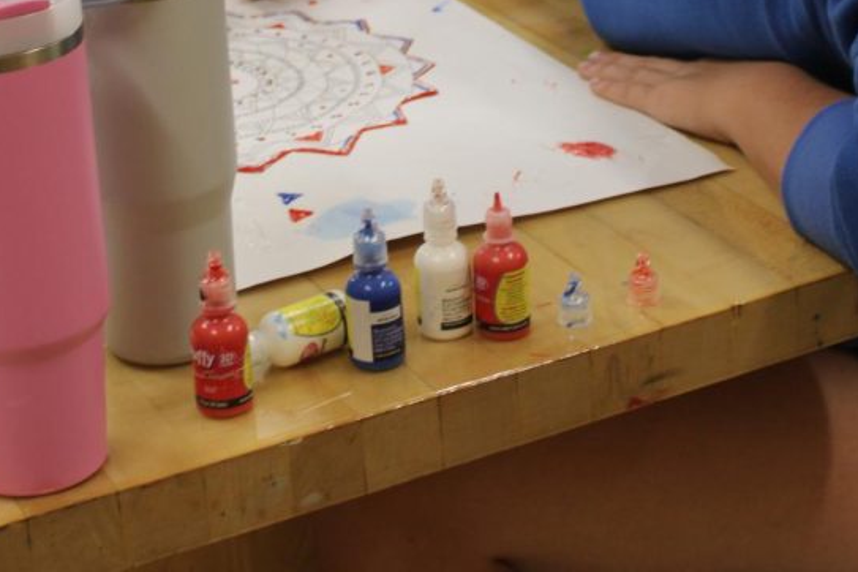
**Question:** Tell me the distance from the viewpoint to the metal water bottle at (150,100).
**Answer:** about 1.54 m

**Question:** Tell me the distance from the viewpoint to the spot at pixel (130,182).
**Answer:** about 1.56 m

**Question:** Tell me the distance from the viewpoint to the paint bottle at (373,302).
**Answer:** about 1.60 m

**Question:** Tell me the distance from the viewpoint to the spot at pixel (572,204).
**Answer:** about 1.81 m

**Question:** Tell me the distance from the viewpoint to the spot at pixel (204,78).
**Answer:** about 1.56 m

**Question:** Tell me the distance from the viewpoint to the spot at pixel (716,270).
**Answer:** about 1.72 m

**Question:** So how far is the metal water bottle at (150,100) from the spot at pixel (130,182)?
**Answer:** about 0.05 m

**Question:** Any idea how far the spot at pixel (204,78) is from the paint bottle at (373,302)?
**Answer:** about 0.16 m

